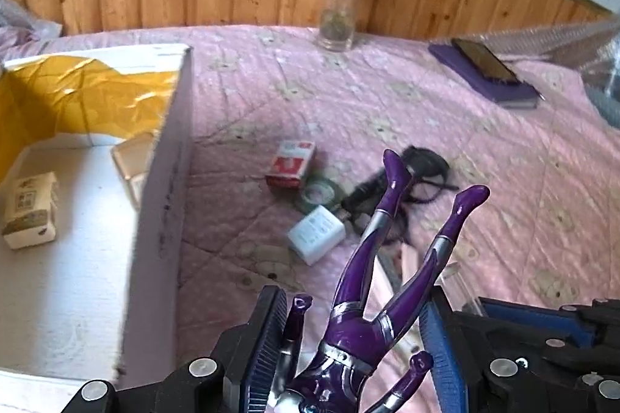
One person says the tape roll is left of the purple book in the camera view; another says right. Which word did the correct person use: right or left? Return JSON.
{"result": "left"}

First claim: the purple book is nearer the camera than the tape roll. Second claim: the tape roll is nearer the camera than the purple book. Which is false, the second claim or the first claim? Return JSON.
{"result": "the first claim"}

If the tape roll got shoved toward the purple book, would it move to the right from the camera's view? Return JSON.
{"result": "yes"}

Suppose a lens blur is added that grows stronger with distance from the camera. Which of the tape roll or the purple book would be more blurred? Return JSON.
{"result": "the purple book"}

